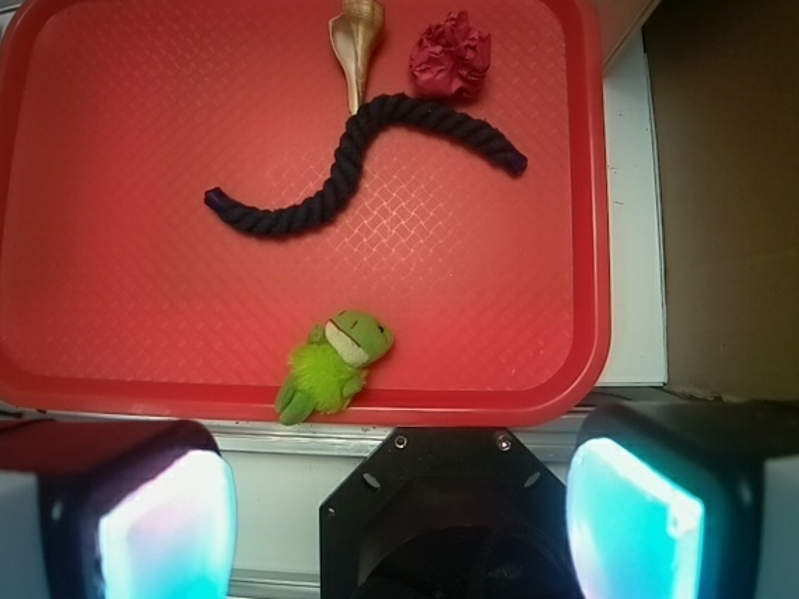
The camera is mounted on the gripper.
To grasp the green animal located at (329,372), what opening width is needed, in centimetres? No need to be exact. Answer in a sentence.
A grasp on the green animal located at (329,372) requires a jaw opening of about 4 centimetres.

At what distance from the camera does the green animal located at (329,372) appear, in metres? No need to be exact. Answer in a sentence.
The range from the camera to the green animal located at (329,372) is 0.25 metres.

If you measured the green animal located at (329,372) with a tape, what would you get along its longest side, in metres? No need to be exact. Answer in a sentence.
In real life, the green animal located at (329,372) is about 0.07 metres long.

